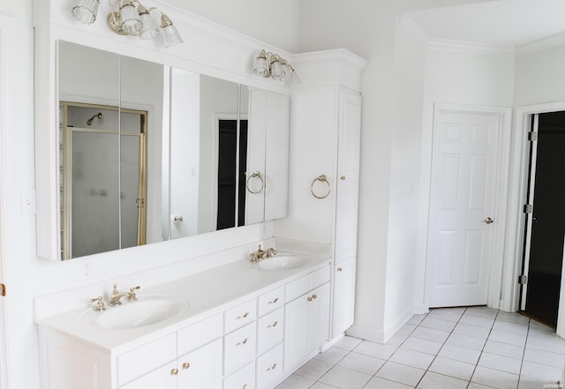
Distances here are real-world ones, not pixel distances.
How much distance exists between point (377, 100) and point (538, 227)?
122 inches

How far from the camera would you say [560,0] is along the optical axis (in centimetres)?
314

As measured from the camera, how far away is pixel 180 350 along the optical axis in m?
2.05

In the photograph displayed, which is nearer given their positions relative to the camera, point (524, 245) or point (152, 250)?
point (152, 250)

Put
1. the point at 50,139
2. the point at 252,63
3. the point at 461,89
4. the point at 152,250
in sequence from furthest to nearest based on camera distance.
1. the point at 461,89
2. the point at 252,63
3. the point at 152,250
4. the point at 50,139

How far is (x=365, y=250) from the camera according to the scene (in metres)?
3.72

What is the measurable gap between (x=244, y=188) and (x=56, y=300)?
143 cm

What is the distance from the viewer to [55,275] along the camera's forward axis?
2029mm

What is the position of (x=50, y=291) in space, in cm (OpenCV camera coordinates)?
(-108, 45, 201)

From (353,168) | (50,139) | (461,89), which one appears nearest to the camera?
(50,139)

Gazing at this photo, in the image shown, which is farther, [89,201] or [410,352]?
[410,352]

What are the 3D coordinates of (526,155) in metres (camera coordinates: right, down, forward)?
(2.50, -0.40, 4.43)

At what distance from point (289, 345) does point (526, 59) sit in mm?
3668

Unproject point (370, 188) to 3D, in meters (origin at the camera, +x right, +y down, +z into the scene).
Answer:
(0.74, -0.05, 3.67)

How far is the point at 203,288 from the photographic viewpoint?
255cm

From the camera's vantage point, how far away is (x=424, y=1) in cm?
338

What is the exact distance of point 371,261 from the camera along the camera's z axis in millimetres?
3705

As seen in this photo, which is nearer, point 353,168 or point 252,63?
point 252,63

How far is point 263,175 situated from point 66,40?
167 cm

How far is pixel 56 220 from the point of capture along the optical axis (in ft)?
6.32

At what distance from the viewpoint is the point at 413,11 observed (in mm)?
3438

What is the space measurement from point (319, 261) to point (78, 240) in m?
1.78

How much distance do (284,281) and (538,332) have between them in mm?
2680
